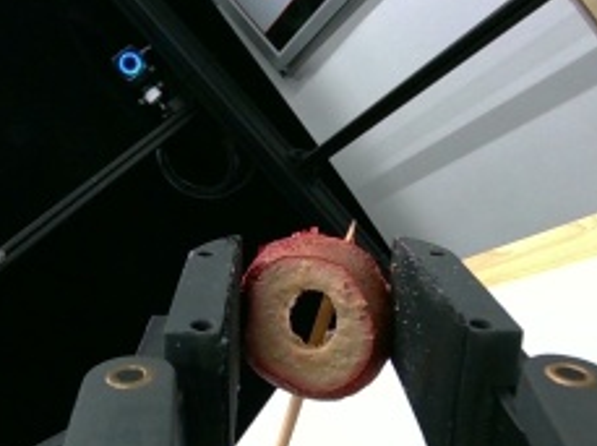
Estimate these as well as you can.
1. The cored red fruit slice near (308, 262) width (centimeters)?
About 2.7 centimetres.
